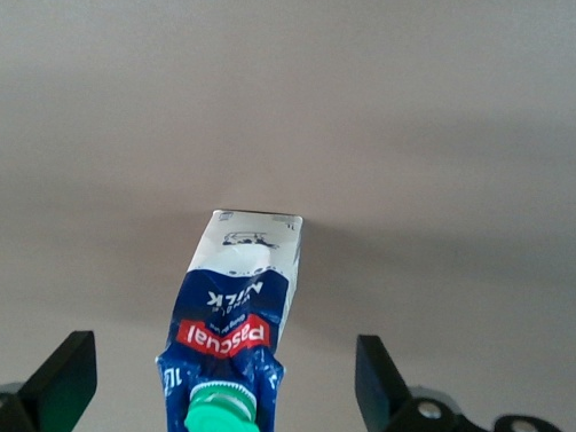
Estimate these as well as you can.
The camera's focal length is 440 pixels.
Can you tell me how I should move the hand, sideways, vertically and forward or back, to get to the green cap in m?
left: 0.005 meters / down: 0.041 meters / forward: 0.021 meters
